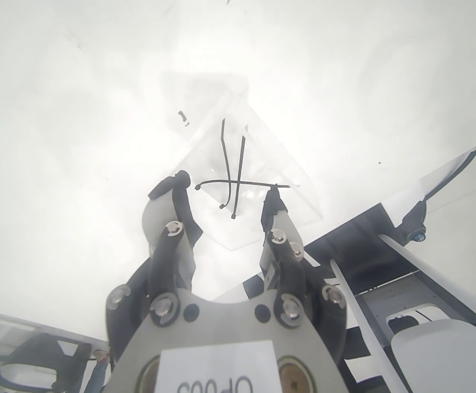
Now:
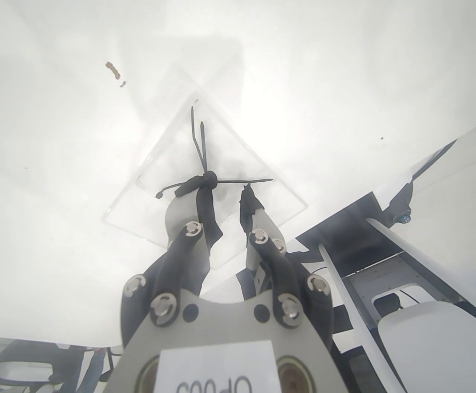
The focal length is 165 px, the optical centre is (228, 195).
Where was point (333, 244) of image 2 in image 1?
[345, 259]
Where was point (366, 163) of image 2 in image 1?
[368, 181]
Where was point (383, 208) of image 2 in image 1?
[395, 225]
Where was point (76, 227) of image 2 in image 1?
[131, 224]
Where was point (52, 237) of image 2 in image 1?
[111, 231]
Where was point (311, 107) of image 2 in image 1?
[321, 138]
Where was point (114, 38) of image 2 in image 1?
[188, 94]
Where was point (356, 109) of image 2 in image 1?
[357, 140]
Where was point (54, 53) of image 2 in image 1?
[148, 103]
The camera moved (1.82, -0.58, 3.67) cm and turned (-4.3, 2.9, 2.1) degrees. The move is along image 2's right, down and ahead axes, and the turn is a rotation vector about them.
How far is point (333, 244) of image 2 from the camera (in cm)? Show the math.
In image 1: (345, 259)
Lens distortion: small
With the camera's turn undone = (345, 259) rotated by (4.3, -2.9, -2.1) degrees = (332, 239)
Parallax in y = 239 − 244 = -5 px, too small to triangulate
Depth by eye ≈ 64.2 cm
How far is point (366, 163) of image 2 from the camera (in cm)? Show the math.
In image 1: (368, 181)
Lens distortion: small
With the camera's turn undone = (368, 181) rotated by (4.3, -2.9, -2.1) degrees = (355, 164)
Parallax in x = 355 − 366 = -11 px
Pixels from centre = 355 − 228 = 127 px
Depth = (focal length × move right − pixels from centre × move ahead) ÷ parallax = (165 × 1.82 − 127 × 3.67) ÷ (-11) = (300.3 − 466.09) ÷ (-11) = -165.79 ÷ (-11) = 15.1 cm
